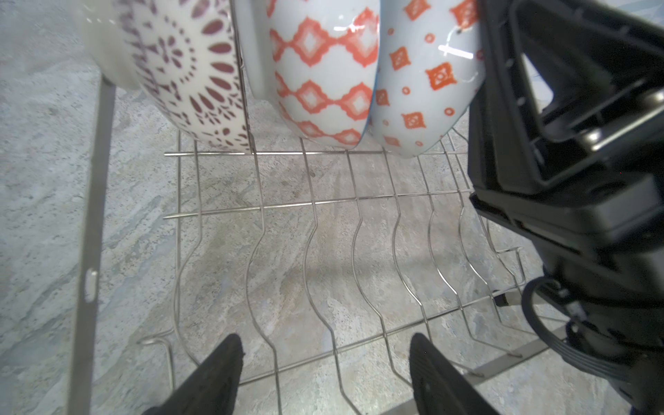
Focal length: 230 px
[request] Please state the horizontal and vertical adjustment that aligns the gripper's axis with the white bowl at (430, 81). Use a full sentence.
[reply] To center the white bowl at (430, 81) on the tool axis, the gripper moves 1.7 inches right and 3.5 inches up.
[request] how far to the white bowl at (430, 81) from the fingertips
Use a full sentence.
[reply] The white bowl at (430, 81) lies roughly 4.3 inches from the fingertips.
